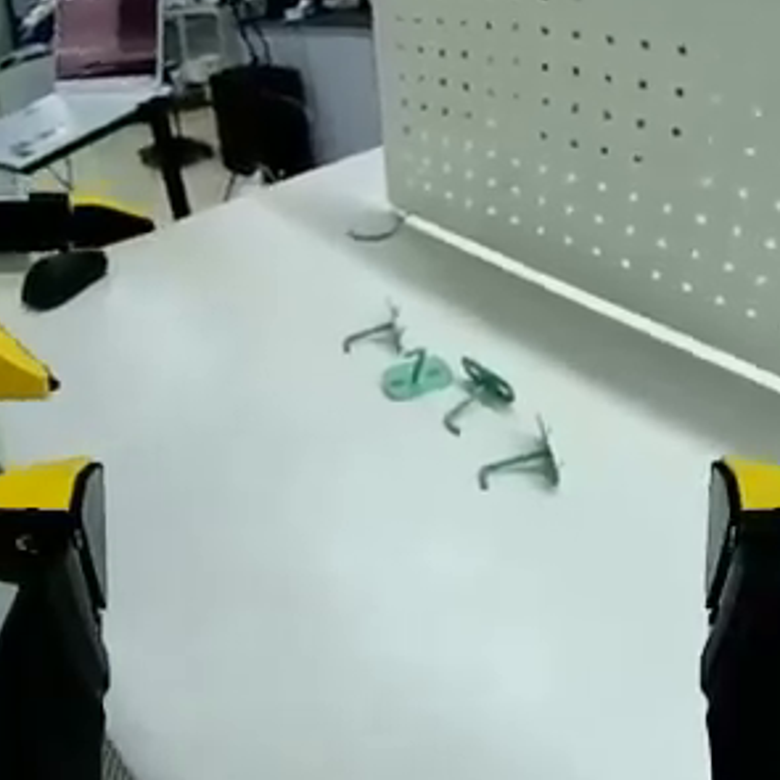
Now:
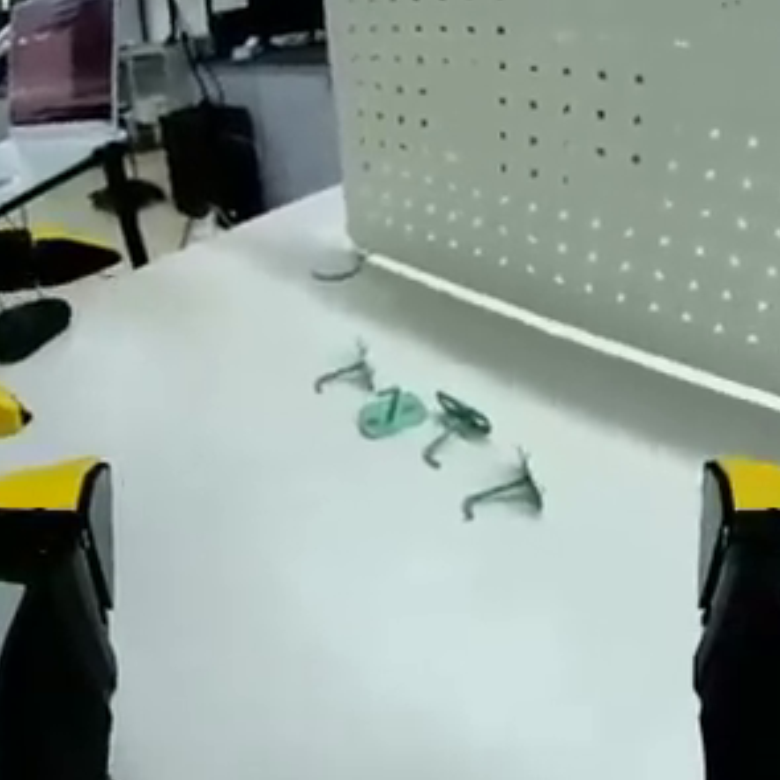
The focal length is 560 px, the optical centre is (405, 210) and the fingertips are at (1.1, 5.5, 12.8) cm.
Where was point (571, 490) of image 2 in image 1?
[588, 466]
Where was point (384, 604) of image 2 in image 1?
[393, 569]
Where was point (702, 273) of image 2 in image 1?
[738, 255]
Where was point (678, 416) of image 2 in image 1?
[702, 398]
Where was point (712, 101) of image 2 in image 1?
[757, 77]
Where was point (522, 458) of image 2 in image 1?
[542, 430]
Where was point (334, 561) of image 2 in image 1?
[348, 523]
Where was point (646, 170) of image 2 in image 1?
[686, 144]
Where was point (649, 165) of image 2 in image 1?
[688, 139]
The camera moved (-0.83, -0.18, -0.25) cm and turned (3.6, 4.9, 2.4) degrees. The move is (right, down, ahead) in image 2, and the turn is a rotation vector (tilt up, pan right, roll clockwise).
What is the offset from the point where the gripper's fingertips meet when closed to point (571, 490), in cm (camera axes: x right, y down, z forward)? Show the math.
Match in image 1: (588, 466)
Lens distortion: too large to triangulate
Depth by eye ≈ 28.0 cm
Right of the camera ≈ 9.4 cm
Down from the camera ≈ 16.0 cm
Offset = (right, down, depth) - fingertips = (9.4, 16.0, 28.0) - (1.1, 5.5, 12.8) = (8.3, 10.5, 15.2) cm
Between the fingers? no
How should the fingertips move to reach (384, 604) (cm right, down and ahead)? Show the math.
Match in image 1: (393, 569)
Lens distortion: too large to triangulate
Depth by eye ≈ 22.2 cm
Right of the camera ≈ -1.0 cm
Down from the camera ≈ 19.1 cm
Offset = (right, down, depth) - fingertips = (-1.0, 19.1, 22.2) - (1.1, 5.5, 12.8) = (-2.1, 13.6, 9.4) cm
Between the fingers? no
